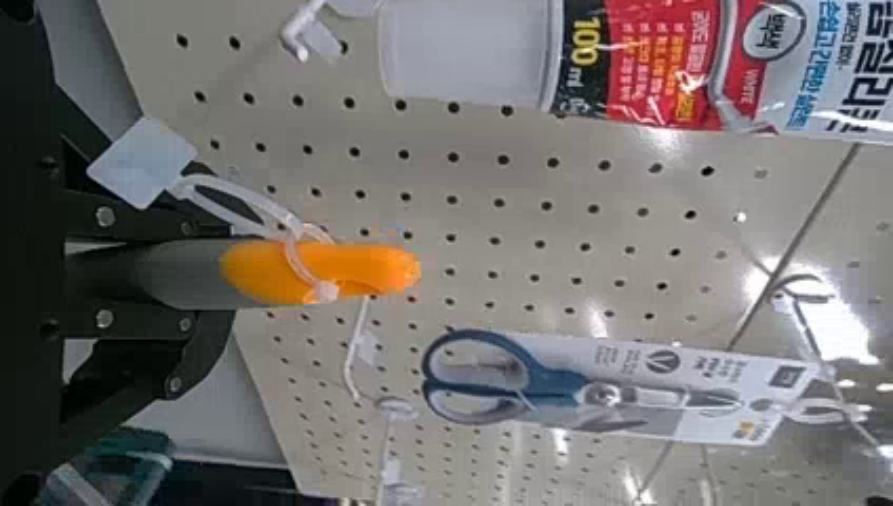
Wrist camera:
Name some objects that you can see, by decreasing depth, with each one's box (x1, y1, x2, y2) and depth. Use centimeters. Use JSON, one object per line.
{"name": "white plastic tag", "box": [381, 458, 402, 485], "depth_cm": 51.6}
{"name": "white metal hook", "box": [375, 398, 419, 506], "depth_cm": 43.1}
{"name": "white plastic tag", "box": [356, 329, 379, 367], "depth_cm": 38.1}
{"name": "blue-handled scissors", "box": [423, 329, 741, 432], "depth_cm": 24.7}

